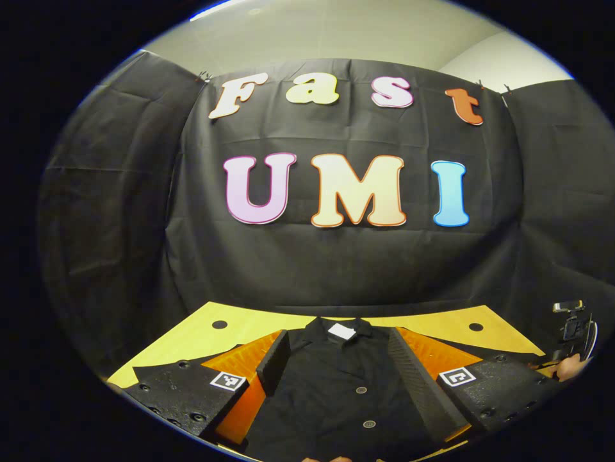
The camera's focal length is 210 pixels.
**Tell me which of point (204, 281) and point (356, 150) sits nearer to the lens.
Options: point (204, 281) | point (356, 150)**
point (356, 150)

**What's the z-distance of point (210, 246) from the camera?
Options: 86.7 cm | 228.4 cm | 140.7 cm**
86.7 cm

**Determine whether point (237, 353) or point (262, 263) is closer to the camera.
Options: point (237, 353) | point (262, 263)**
point (237, 353)

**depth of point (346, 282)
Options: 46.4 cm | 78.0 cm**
78.0 cm

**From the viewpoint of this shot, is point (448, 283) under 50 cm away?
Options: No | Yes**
No

